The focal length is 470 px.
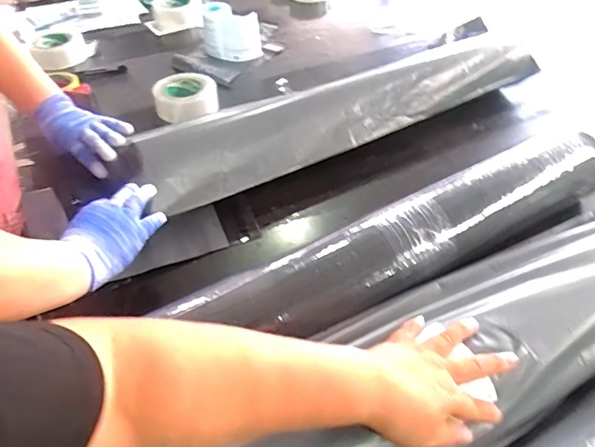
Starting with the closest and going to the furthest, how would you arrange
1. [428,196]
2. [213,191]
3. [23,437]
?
[23,437]
[428,196]
[213,191]

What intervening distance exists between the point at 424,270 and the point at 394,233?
6.5 cm

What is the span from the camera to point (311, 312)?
0.542 metres

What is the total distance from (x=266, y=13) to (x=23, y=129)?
0.749 metres

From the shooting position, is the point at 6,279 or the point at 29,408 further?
the point at 6,279

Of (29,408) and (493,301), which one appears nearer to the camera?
(29,408)

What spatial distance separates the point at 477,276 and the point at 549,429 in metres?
0.179

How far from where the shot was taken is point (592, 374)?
50.6cm

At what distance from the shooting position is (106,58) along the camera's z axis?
1179 mm

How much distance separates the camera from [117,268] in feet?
1.872

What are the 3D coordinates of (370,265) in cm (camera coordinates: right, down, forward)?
(8.8, 5.0, 56.0)

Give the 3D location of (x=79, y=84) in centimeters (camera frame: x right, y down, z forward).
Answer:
(-46.0, -29.4, 99.0)

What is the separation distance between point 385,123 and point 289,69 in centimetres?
40.1

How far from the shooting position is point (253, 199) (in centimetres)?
74.2

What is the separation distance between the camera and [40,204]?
816mm

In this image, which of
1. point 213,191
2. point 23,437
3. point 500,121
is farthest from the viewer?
point 500,121

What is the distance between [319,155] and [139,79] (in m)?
0.589

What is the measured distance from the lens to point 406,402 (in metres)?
0.366

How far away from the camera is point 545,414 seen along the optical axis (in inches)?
18.86

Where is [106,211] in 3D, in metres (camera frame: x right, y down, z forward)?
(-0.243, -0.016, 0.595)

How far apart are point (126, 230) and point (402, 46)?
904 mm

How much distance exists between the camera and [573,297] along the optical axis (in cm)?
51.9

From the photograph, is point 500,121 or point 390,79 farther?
point 500,121
